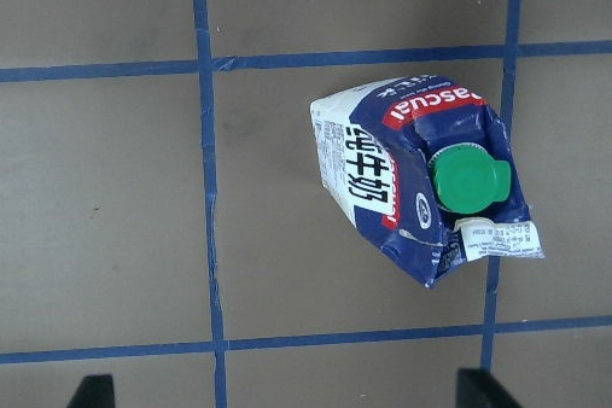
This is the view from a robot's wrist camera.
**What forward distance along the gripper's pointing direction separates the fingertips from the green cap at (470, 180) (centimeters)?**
10.3

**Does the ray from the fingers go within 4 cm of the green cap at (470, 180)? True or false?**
false

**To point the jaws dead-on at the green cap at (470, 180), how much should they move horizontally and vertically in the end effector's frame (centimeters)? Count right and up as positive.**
[9.3, 4.7]

